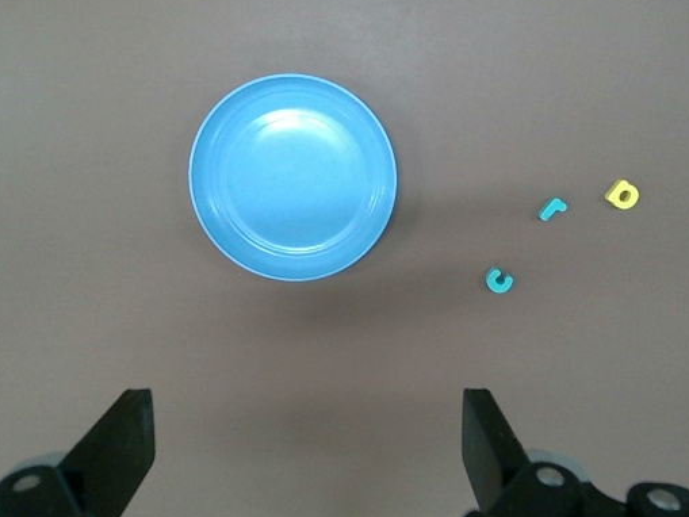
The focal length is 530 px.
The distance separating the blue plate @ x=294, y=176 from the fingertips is 0.360 m.
